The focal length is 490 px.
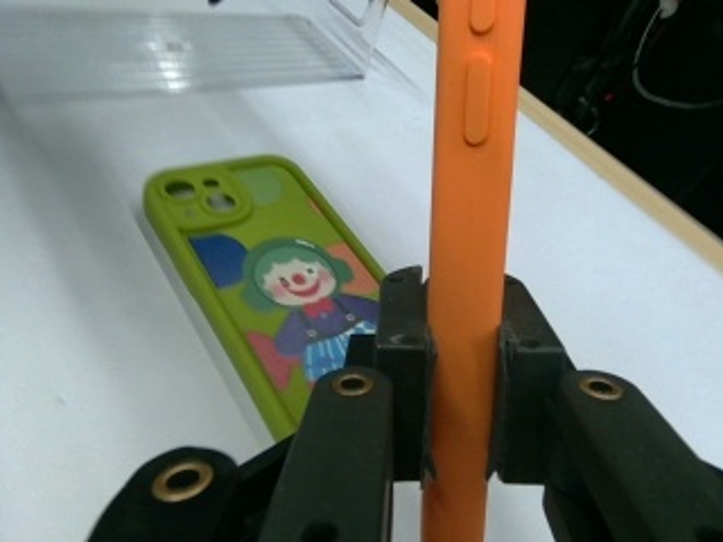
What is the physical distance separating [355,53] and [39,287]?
27.6 cm

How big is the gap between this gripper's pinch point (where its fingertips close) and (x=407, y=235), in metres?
0.153

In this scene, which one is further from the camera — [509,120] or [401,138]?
[401,138]

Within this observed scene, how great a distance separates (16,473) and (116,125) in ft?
0.580

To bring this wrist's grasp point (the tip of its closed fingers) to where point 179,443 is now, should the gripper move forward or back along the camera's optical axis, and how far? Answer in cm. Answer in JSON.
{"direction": "forward", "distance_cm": 5.1}

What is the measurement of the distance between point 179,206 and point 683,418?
251 mm

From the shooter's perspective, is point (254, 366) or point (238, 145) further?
point (238, 145)

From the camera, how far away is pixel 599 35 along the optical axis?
48.22 inches

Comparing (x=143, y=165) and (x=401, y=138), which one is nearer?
(x=143, y=165)

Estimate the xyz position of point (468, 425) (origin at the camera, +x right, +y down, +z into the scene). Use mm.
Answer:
(18, 25, 79)

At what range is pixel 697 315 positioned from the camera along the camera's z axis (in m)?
0.280

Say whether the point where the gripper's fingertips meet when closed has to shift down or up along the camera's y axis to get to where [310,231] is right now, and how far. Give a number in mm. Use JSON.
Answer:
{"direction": "up", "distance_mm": 25}

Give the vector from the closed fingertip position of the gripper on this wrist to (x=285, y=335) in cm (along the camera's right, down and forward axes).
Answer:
(-4.6, 1.8, 7.5)

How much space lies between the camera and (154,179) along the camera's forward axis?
221mm

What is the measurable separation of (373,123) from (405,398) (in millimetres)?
283

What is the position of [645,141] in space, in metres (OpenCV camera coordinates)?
(0.794, -0.365, 1.311)

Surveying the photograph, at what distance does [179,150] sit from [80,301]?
4.08 inches

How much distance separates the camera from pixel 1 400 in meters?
0.159

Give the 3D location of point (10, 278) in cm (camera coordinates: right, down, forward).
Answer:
(-12.7, 0.3, 18.8)

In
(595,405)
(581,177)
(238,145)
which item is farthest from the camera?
(581,177)

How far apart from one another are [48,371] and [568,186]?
12.64 inches

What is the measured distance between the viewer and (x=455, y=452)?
8.1cm

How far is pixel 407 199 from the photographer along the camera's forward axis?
0.930 feet

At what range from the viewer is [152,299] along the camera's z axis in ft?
0.644

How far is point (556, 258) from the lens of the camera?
28.3 cm

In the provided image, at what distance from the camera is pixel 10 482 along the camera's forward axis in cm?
14.5

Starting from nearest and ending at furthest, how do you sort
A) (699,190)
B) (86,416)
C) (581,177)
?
1. (86,416)
2. (581,177)
3. (699,190)
